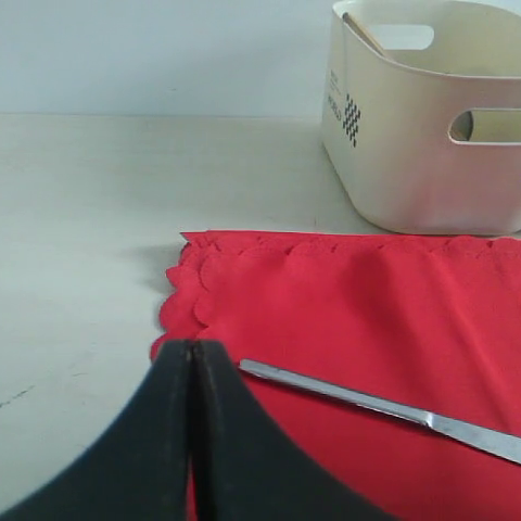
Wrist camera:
The alignment correction needed for the metal knife at pixel (388, 409) in the gripper's frame is 11 centimetres to the right and 13 centimetres down.
The metal knife at pixel (388, 409) is at a depth of 31 centimetres.
Measured at the fingertips, my distance to the cloth at pixel (367, 304) is 28 centimetres.
From the end effector fingertips to the cream bin at pixel (431, 142) it is 33 centimetres.
